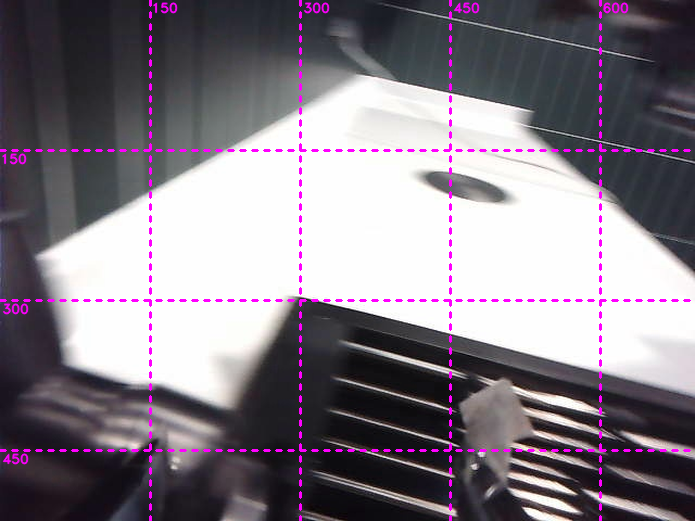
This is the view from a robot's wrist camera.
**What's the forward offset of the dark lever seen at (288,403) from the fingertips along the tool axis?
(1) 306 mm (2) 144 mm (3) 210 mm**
(2)

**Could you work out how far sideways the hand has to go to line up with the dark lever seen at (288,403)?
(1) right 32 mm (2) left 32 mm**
(2)

